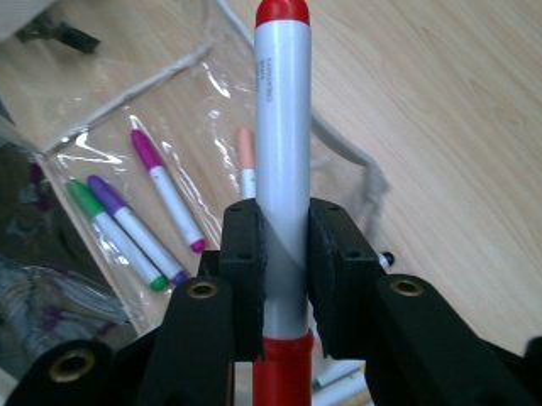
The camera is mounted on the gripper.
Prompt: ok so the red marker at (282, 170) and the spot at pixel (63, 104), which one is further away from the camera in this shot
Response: spot at pixel (63, 104)

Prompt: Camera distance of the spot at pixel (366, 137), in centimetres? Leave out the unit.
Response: 37.3

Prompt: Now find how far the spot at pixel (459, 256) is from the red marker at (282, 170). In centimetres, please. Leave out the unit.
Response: 30.6

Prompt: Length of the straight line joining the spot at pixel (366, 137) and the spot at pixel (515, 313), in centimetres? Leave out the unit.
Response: 20.8

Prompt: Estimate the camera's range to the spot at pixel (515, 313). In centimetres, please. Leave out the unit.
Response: 33.9

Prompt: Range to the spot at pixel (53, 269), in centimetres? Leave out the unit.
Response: 33.6

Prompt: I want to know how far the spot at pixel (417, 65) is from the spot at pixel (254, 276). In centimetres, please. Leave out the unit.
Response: 39.0

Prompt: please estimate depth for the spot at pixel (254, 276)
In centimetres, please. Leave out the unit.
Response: 7.6

